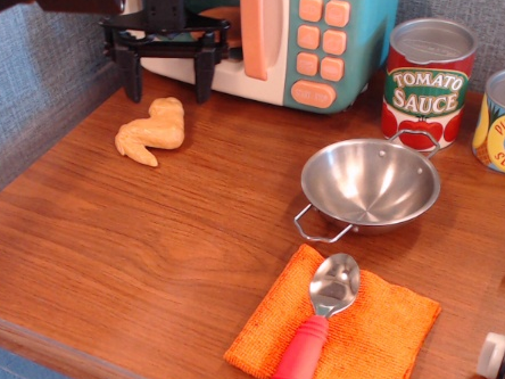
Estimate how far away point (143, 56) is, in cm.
57.3
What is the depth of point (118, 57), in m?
0.56
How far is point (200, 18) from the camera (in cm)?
56.5
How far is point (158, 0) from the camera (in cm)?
53.5
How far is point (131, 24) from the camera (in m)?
0.56
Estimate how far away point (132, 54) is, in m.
0.56
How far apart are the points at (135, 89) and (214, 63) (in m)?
0.07
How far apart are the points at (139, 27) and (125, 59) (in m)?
0.03
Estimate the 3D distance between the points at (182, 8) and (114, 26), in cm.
5.7
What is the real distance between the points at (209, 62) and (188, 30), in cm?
3.0
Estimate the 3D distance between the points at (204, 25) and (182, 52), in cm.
3.0
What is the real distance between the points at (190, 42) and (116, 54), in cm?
6.1
